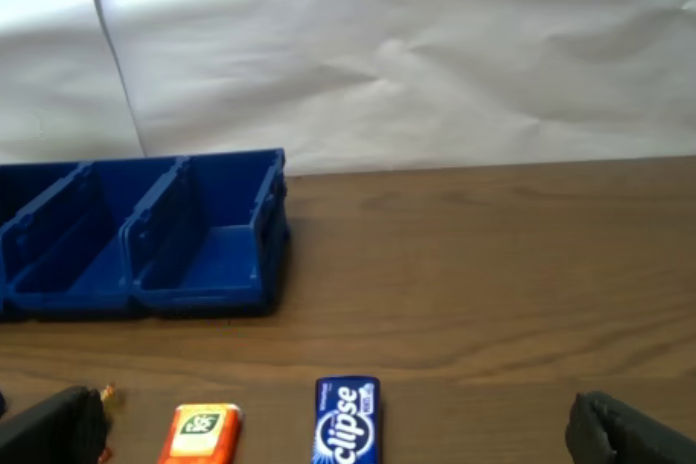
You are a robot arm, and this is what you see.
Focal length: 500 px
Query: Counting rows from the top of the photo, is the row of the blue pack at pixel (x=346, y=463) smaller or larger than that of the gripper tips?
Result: Larger
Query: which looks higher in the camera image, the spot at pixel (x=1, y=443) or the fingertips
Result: The fingertips
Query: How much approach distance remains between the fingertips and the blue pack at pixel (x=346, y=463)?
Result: About 8.8 cm
